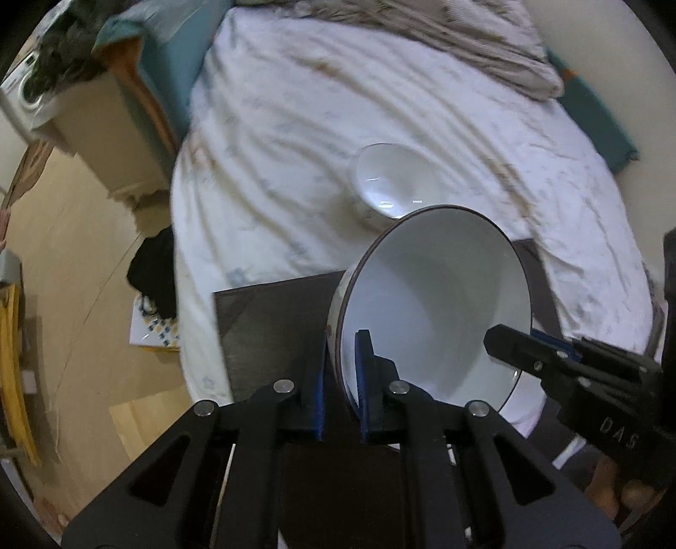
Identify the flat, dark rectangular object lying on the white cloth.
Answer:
It looks like a dark board or mat.
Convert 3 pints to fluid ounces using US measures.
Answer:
3 US pints equal 48 US fluid ounces.
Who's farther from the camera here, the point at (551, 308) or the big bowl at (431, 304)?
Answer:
point at (551, 308)
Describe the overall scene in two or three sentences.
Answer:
A robotic gripper with black fingers holds a white, dark-rimmed dish above a table covered with a wrinkled white cloth. A dark rectangular board and another white bowl are on the cloth. To the left, the floor is visible with assorted items on it, including something black and crumpled.
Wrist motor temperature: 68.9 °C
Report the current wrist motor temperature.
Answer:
The wrist motor temperature is 68.9 °C.
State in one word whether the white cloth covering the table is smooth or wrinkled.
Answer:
Wrinkled
